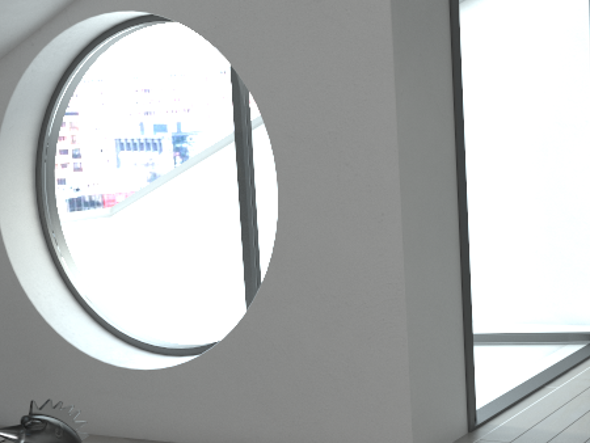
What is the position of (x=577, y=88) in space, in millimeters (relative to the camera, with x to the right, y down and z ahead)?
(6644, -3115, 27862)

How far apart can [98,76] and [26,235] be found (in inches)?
1185

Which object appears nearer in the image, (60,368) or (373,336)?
(373,336)

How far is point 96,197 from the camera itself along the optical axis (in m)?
34.7

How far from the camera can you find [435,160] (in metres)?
4.42

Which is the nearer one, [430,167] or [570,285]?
[430,167]

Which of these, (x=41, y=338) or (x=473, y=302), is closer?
(x=41, y=338)

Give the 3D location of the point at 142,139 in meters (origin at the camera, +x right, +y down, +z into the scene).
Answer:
(-4.59, -2.45, 34.96)

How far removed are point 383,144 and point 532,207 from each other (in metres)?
24.5

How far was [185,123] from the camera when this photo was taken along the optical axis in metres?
35.2

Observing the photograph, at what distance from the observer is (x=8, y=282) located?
515 cm

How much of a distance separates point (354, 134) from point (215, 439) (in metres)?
1.38

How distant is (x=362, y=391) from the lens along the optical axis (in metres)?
4.28

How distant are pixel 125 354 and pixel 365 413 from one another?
1255 millimetres

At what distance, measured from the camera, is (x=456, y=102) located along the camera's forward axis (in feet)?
15.0

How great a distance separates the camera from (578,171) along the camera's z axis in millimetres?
27899

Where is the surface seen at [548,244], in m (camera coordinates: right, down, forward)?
(6.04, 0.56, 27.97)

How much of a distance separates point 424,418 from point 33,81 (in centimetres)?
225

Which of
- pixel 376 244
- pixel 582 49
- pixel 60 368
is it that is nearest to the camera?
pixel 376 244

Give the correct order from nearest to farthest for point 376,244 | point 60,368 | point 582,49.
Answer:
point 376,244
point 60,368
point 582,49

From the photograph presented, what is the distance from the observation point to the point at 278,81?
4.36 metres

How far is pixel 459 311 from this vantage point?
4.59 m

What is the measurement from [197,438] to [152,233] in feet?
66.9
